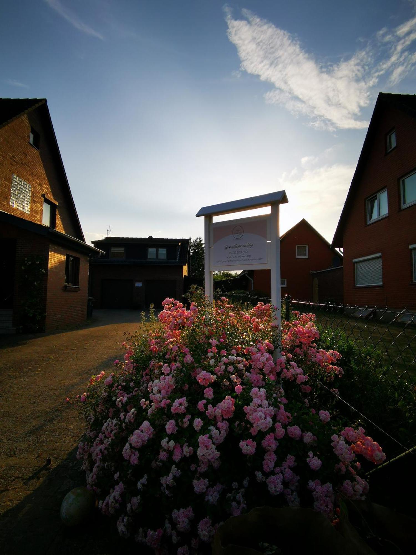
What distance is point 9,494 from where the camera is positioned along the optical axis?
2238 millimetres

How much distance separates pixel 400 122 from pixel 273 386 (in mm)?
13838

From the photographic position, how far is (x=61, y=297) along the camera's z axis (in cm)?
1166

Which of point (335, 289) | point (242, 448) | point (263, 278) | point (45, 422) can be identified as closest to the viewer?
point (242, 448)

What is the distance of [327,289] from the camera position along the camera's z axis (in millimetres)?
21500

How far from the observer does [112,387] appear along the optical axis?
2.71 meters

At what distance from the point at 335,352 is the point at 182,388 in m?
1.41

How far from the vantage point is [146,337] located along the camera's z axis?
10.3 feet

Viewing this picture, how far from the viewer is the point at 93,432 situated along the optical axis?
2.39m

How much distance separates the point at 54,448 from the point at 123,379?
102cm

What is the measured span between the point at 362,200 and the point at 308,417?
15158 millimetres

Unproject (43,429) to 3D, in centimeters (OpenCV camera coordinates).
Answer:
(-176, 163, 325)

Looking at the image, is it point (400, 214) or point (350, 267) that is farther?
point (350, 267)

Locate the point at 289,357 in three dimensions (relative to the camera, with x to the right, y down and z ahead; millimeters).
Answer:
(700, 688, 2607)

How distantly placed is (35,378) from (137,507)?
14.2 feet

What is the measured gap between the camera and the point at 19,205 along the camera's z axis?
471 inches

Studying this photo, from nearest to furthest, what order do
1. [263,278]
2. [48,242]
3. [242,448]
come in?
[242,448] → [48,242] → [263,278]

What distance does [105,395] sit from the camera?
2611mm

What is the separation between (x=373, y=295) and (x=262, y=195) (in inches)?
467

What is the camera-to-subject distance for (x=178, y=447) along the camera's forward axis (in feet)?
5.58

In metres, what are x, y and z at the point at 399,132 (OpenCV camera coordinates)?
(7.48, -5.66, 11.88)

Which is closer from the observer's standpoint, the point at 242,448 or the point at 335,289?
the point at 242,448

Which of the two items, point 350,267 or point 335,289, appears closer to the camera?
point 350,267
